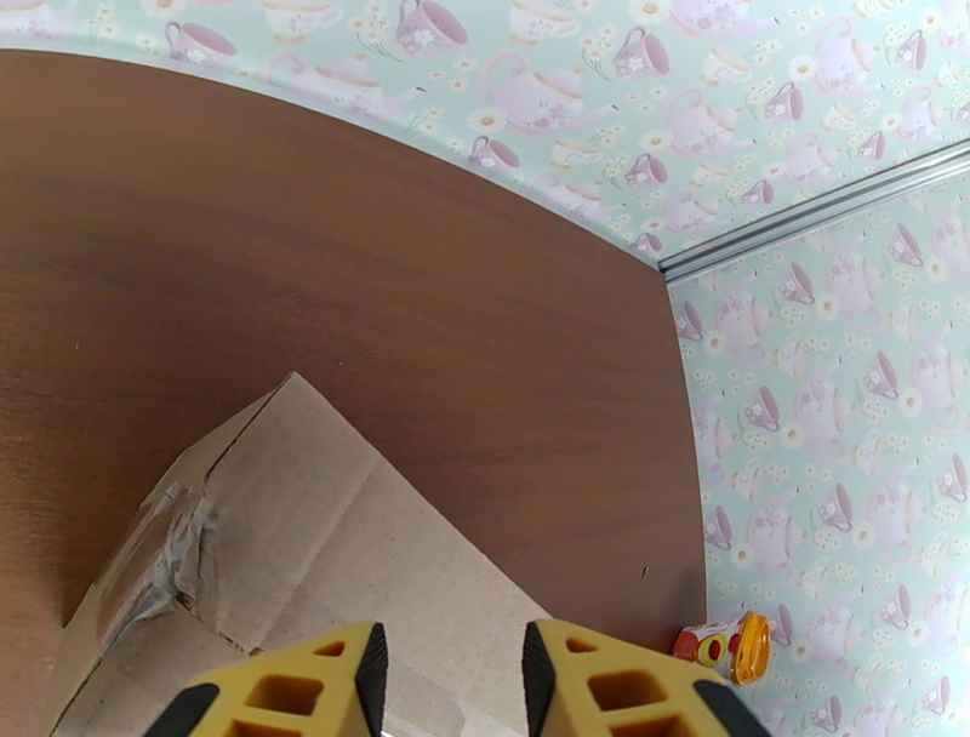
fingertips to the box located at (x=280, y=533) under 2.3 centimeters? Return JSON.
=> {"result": false}
